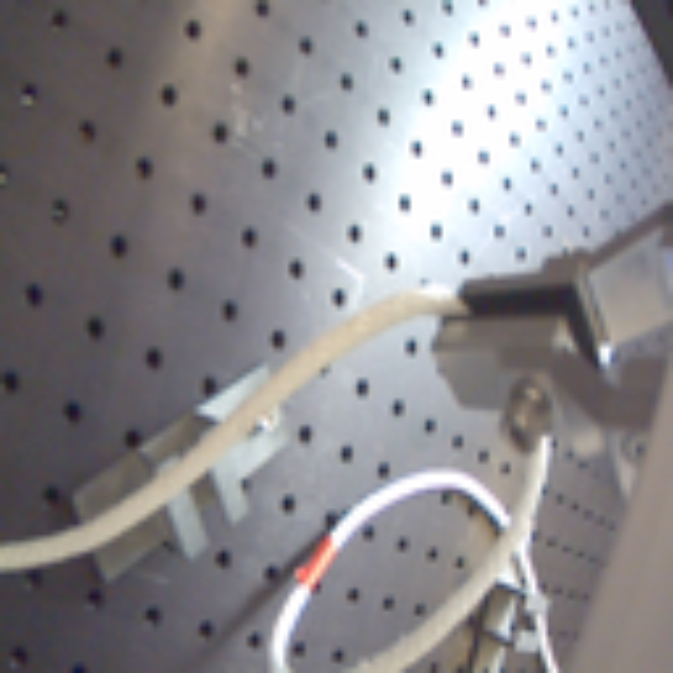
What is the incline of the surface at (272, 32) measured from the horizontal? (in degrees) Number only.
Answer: 0
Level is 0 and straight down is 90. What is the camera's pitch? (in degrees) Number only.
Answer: 54
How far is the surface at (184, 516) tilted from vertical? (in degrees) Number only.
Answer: 84
